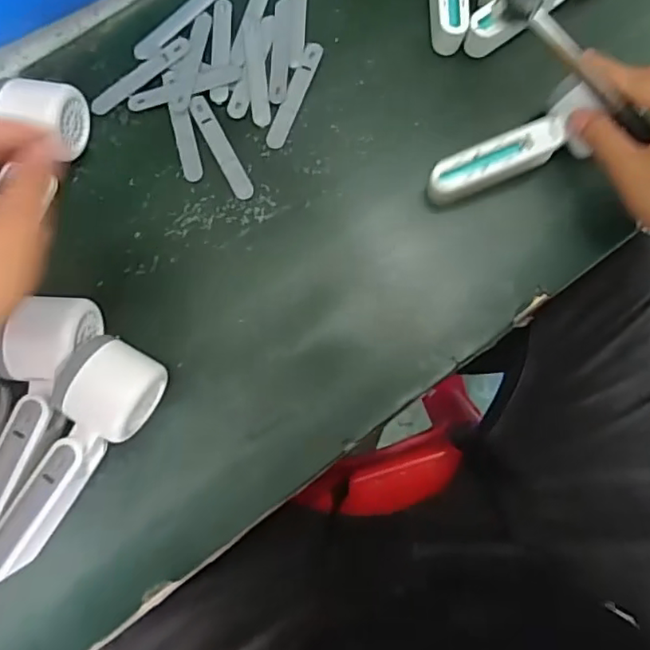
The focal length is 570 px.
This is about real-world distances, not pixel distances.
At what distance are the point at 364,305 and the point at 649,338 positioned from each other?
269 millimetres

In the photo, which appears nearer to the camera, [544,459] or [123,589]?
[123,589]

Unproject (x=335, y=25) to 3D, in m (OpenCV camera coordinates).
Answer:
(0.009, -0.257, 0.456)

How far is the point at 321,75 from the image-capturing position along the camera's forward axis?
45.4 centimetres

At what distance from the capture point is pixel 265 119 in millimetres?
457

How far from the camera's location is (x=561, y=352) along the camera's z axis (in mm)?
534

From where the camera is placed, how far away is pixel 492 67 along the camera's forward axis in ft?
1.448

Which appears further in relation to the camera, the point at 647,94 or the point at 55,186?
the point at 55,186

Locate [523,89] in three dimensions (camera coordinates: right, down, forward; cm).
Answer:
(16.1, -19.1, 43.0)

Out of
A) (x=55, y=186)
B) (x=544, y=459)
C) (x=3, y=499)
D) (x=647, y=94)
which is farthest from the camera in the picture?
(x=544, y=459)

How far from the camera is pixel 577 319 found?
0.530 m

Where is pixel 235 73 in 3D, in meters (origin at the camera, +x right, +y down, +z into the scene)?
(-0.074, -0.211, 0.457)

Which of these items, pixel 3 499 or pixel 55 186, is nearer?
pixel 3 499

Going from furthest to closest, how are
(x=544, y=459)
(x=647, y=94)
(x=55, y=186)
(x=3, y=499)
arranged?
(x=544, y=459) → (x=55, y=186) → (x=3, y=499) → (x=647, y=94)

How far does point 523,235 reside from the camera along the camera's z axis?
0.437 m

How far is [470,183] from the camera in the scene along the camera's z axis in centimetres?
40.7

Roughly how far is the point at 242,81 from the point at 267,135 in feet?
0.167

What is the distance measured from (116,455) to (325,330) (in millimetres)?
179

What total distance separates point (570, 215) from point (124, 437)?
36.9cm

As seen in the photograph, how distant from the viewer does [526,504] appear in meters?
0.481

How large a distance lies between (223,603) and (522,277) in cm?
35.0

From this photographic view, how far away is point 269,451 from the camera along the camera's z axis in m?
0.442

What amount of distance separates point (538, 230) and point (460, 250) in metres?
0.064
